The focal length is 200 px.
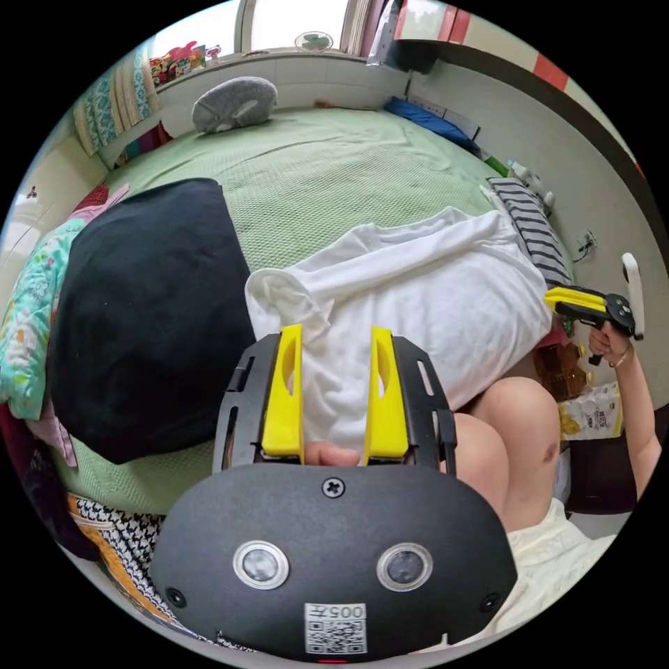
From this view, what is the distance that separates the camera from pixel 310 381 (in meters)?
0.207

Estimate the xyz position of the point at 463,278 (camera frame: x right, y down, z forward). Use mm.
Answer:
(203, -97, 270)

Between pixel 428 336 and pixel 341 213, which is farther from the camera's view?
pixel 341 213

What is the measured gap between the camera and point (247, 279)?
17.4cm

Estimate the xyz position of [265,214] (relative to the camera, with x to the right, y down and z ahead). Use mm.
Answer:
(-117, -200, 266)

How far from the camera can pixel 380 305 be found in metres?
0.246

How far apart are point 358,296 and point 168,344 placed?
0.217m

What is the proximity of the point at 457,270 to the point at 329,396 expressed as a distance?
0.915ft

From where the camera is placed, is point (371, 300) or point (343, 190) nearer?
point (371, 300)

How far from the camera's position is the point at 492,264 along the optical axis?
0.286 meters

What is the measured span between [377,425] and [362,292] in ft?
0.669

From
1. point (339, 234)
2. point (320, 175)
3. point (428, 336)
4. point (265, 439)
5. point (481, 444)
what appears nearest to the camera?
point (265, 439)

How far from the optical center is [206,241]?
0.590 feet

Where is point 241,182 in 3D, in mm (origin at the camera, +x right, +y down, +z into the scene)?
(-200, -322, 296)

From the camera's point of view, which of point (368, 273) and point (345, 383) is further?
point (368, 273)

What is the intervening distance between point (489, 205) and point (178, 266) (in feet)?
2.233

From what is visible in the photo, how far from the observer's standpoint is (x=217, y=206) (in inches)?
8.11

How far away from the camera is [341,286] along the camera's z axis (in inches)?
9.77

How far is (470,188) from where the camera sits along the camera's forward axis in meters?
0.378

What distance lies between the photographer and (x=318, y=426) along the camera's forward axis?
198 mm

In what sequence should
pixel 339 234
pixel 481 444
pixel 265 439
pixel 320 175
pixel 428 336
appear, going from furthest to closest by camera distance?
pixel 320 175, pixel 339 234, pixel 428 336, pixel 481 444, pixel 265 439

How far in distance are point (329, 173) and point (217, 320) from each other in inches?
14.91

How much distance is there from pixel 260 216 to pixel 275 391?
0.301 meters
